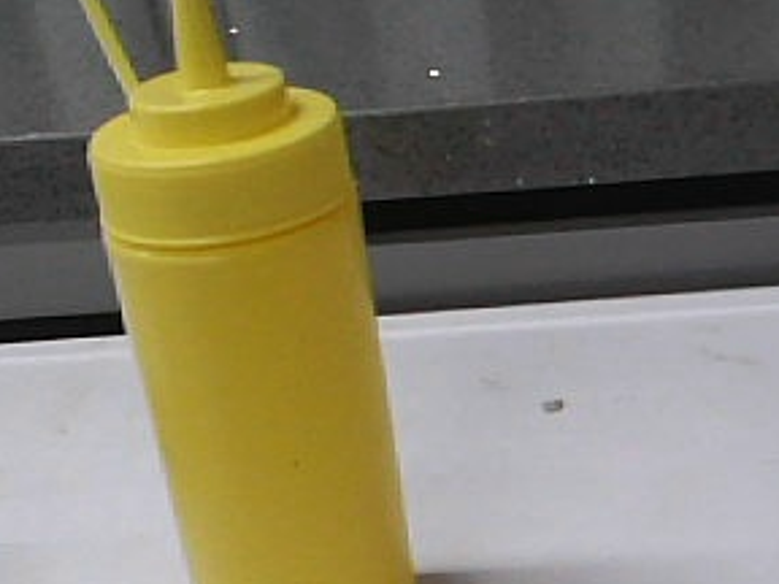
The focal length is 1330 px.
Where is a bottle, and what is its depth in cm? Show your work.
Location: (225, 182)
Opposite edges: (125, 316), (365, 262)
Size in pixels = sqrt((365 - 125)**2 + (316 - 262)**2) = 246 px
Actual size ~ 5.9 cm
Distance = focal length * actual size / size in pixels = 1330 * 5.9 / 246 = 31.9 cm
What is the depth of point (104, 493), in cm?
49.0
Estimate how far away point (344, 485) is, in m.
0.343
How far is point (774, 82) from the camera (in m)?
0.545
